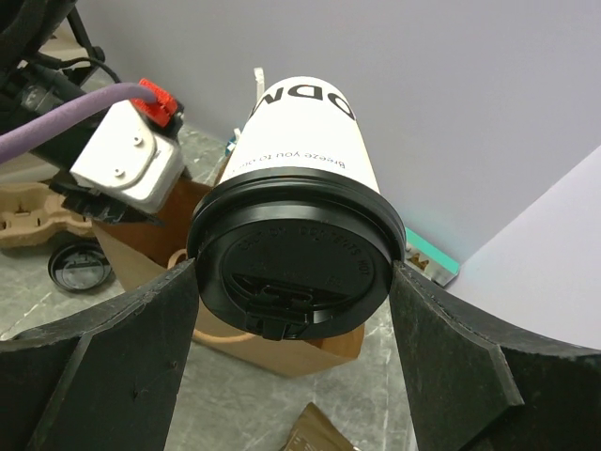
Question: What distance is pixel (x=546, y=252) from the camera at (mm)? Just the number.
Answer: 585

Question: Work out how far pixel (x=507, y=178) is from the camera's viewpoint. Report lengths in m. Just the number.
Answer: 0.691

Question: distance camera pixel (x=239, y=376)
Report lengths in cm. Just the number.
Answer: 57.0

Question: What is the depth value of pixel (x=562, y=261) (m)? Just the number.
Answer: 0.539

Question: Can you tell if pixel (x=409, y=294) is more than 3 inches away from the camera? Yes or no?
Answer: yes

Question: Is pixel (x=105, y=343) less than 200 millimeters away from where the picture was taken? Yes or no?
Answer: yes

